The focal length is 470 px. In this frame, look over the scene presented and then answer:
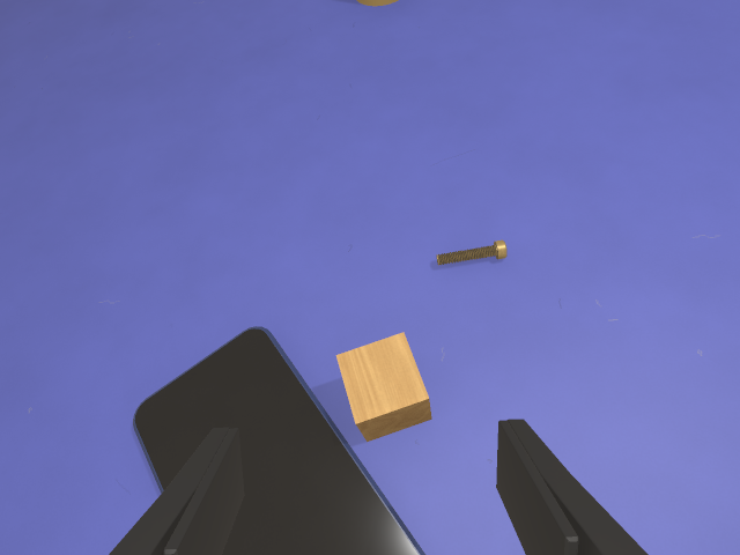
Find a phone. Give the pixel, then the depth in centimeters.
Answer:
(279, 451), 19.4 centimeters

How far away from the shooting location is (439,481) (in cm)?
18.7

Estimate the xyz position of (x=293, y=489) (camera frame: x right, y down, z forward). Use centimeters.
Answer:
(-3.1, 8.4, 18.5)

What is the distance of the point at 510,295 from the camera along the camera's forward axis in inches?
8.88

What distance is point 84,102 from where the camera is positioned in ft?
1.202

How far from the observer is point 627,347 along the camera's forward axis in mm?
204

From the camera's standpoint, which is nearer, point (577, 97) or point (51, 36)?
point (577, 97)

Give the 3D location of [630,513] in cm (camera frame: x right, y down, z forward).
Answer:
(9.6, 8.7, 17.2)

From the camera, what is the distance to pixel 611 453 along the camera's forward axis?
0.601ft

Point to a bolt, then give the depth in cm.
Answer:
(474, 253), 23.3 cm

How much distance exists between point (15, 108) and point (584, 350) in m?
0.450

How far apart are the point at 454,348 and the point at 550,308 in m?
0.049

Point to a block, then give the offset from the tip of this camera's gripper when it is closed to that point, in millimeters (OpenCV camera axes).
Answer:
(384, 387), offset (6, -4, 59)

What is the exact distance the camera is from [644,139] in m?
0.265

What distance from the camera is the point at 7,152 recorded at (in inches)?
13.64

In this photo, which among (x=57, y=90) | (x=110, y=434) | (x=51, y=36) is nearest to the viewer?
(x=110, y=434)

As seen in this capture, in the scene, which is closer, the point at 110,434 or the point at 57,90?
the point at 110,434

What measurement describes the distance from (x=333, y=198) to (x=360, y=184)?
18mm

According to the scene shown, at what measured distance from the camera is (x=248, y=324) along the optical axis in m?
0.238

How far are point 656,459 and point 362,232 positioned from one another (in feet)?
0.552
